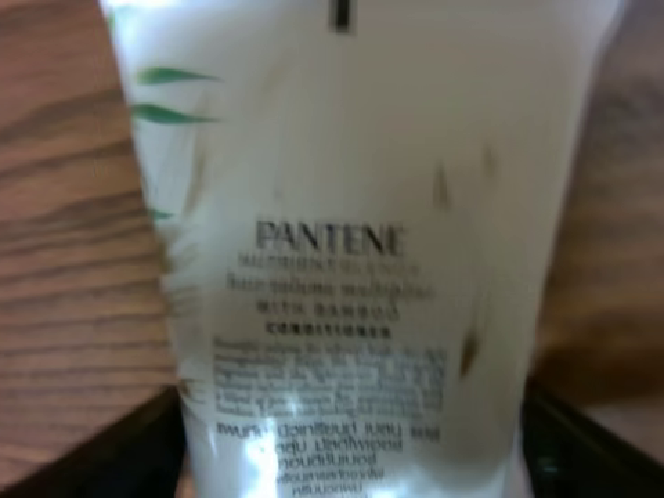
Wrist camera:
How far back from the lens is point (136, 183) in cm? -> About 9.7 cm
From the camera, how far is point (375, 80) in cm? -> About 6.7 cm
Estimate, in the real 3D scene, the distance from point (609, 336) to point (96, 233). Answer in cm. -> About 11.1 cm
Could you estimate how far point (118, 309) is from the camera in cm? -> About 11.2 cm
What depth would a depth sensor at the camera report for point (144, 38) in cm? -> About 6.8 cm
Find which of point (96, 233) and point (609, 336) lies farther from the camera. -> Point (96, 233)
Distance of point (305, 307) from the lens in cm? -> About 7.3 cm
